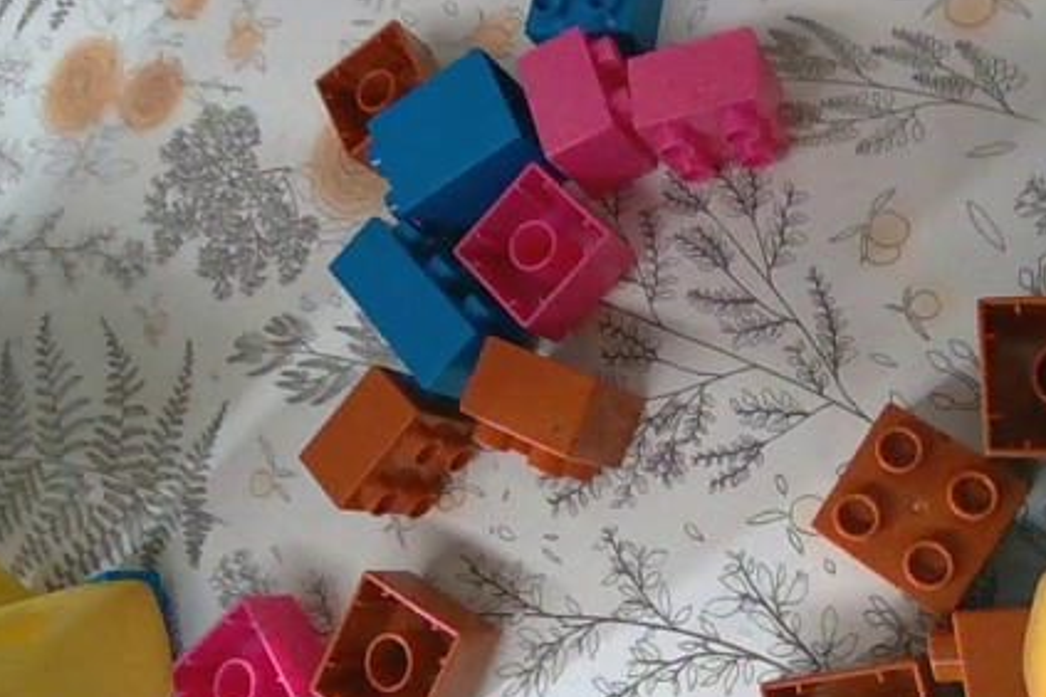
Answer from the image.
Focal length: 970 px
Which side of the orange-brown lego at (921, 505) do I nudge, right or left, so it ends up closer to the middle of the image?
right
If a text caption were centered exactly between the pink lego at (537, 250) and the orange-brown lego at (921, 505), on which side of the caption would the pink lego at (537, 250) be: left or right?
left
